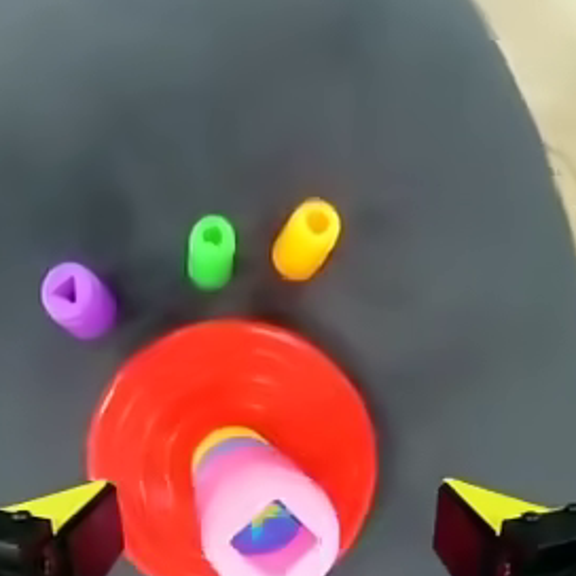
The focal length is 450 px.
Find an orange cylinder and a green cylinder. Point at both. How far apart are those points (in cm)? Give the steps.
Orange cylinder: pixel (308, 238), depth ≈ 24.0 cm
Green cylinder: pixel (214, 234), depth ≈ 23.6 cm
Gap across the image ≈ 5.0 cm
Depth gap = 24.0 − 23.6 = 0.4 cm
Distance = √(gap across the image² + depth gap²) = √(5.0² + 0.4²) = 5.0 cm
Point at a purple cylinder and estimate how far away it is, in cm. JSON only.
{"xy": [77, 301], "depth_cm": 21.1}
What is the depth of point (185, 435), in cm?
23.9
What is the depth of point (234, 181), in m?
0.29
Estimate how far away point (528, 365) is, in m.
0.31
